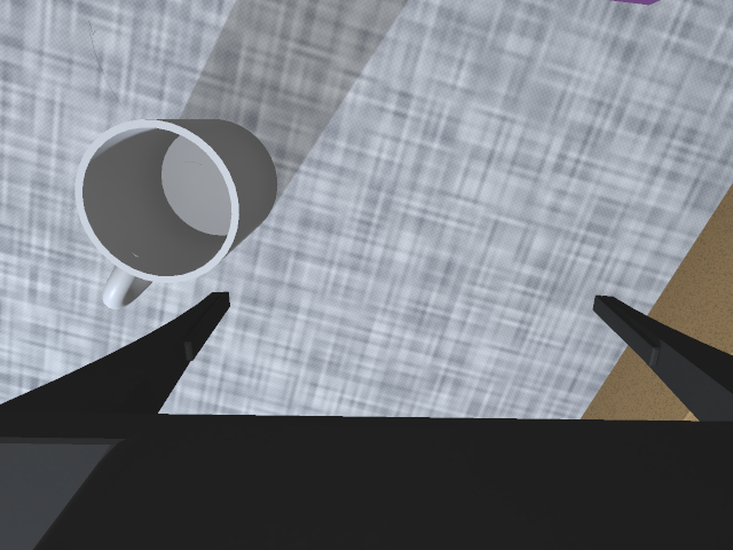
Alignment to pixel (75, 16), two components please: lateral and vertical. Answer in centimetres. Answer in JSON. Use signs: + is right and down. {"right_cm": -16.3, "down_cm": -8.8}
How far are you from the mug? Measure from the fingertips. Answer in centimetres. Answer in JSON. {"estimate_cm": 19.4}
Are the gripper fingertips closer than 6cm to pixel (375, 205)? Answer in JSON. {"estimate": false}
How long is a straight line from the fingertips to pixel (677, 32) (centimetres)? Answer in JSON. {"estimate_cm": 22.6}
How far is pixel (75, 16) beyond where the jaws currently end, along the gripper axis (centimetres)? Answer in JSON. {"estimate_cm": 15.8}
